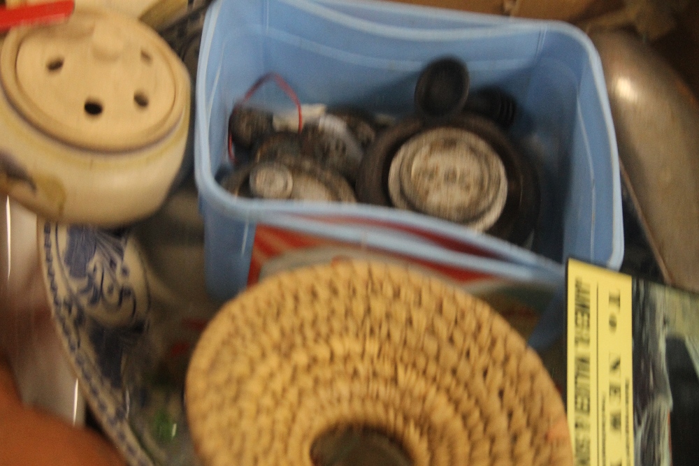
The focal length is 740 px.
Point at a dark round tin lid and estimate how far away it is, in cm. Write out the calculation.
Pixel: (442, 89)
Endpoints: (426, 117), (458, 59)
Size in pixels = sqrt((458 - 426)^2 + (117 - 59)^2) = 66 px
Physical size ≈ 3.5 cm
Depth = focal length * physical size / size in pixels = 740 * 3.5 / 66 = 39.2 cm
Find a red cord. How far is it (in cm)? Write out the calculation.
Pixel: (254, 90)
Endpoints: (228, 156), (286, 82)
Size in pixels = sqrt((286 - 228)^2 + (156 - 82)^2) = 94 px
Physical size ≈ 5.4 cm
Depth = focal length * physical size / size in pixels = 740 * 5.4 / 94 = 42.5 cm
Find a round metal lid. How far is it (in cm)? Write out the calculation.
Pixel: (289, 181)
Endpoints: (224, 179), (350, 186)
Size in pixels = sqrt((350 - 224)^2 + (186 - 179)^2) = 126 px
Physical size ≈ 6.5 cm
Depth = focal length * physical size / size in pixels = 740 * 6.5 / 126 = 38.2 cm
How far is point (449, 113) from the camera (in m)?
0.385
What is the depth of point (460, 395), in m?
0.273
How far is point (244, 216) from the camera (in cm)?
31.8
